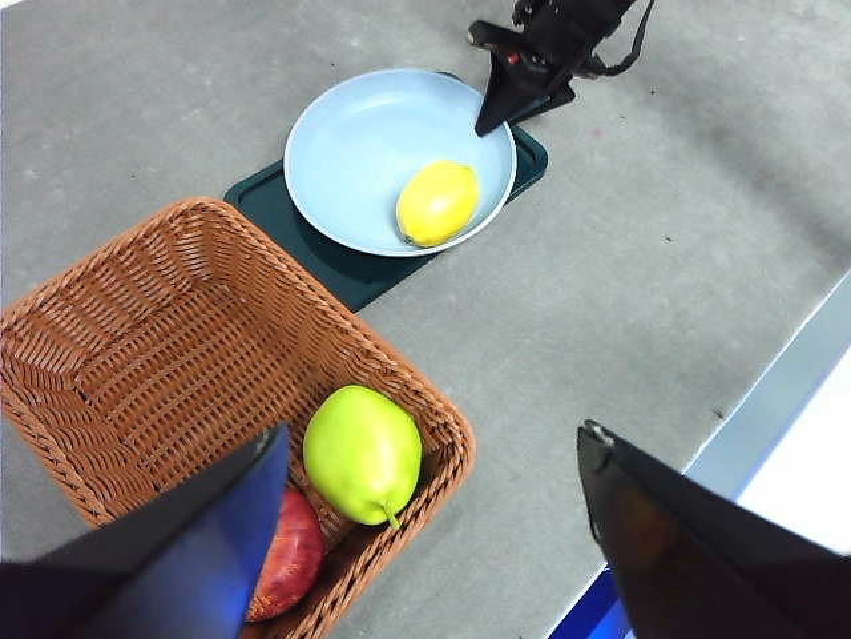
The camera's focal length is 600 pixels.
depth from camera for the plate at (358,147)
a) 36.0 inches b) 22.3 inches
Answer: b
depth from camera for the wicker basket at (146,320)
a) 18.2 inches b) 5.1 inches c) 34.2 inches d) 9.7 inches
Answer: a
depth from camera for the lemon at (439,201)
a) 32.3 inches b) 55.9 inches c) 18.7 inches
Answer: c
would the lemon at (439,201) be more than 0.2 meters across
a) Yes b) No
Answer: b
